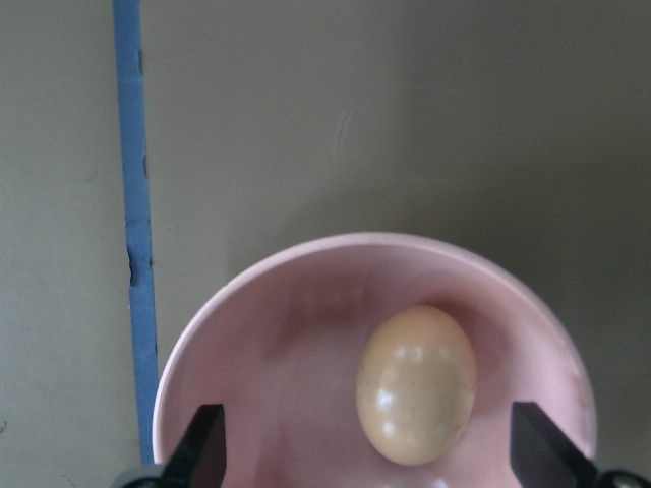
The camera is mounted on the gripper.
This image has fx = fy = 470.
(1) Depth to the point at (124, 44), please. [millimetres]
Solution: I'd say 176 mm.
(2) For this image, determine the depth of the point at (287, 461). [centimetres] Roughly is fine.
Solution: Somewhere near 19 cm.
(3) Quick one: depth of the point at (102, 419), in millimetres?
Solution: Around 203 mm.
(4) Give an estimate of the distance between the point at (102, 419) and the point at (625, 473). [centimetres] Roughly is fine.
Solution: Close to 19 cm.
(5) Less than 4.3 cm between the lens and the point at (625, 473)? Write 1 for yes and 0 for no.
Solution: 0
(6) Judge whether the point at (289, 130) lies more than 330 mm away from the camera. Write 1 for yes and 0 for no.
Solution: 0
